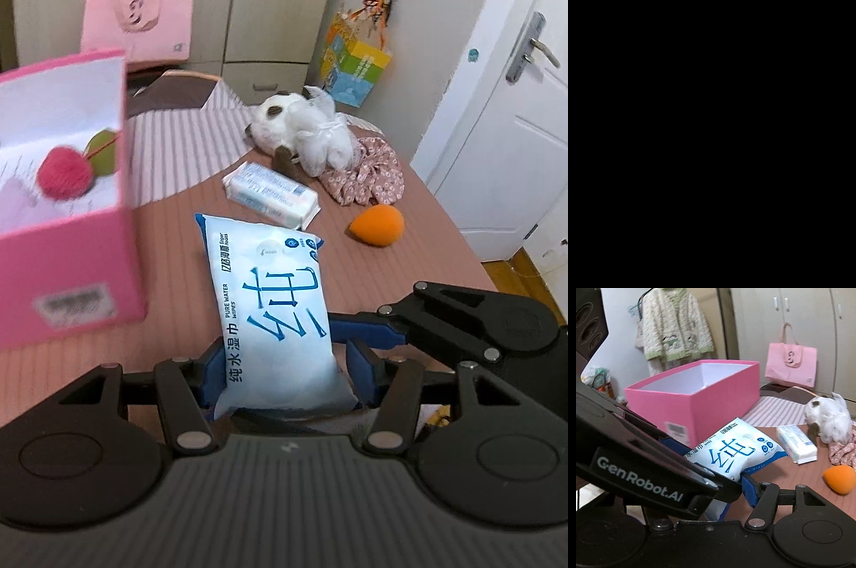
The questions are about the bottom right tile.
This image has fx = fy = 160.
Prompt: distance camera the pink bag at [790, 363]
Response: Roughly 85.7 cm from the viewpoint.

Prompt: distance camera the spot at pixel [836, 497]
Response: Roughly 16.3 cm from the viewpoint.

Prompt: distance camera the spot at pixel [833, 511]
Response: Roughly 5.2 cm from the viewpoint.

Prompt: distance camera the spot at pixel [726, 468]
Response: Roughly 14.1 cm from the viewpoint.

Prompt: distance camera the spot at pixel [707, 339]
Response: Roughly 115.9 cm from the viewpoint.

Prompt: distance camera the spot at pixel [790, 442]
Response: Roughly 23.7 cm from the viewpoint.

